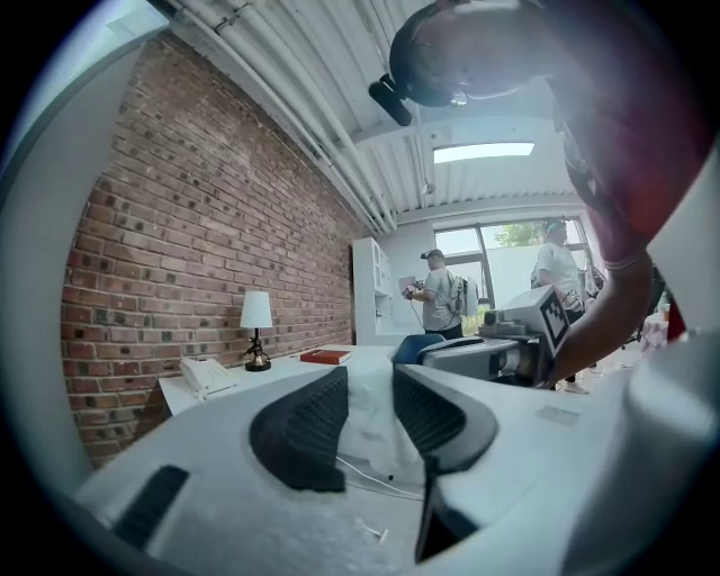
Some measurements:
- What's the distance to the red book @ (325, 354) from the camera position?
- around 35.9 inches
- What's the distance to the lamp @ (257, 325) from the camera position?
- around 27.9 inches
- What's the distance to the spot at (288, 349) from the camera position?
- around 42.3 inches
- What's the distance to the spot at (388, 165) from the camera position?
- around 80.2 inches
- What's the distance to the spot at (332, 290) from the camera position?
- around 66.8 inches
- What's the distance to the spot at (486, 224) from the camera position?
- around 114.2 inches
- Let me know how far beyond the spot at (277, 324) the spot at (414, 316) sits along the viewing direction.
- around 75.9 inches
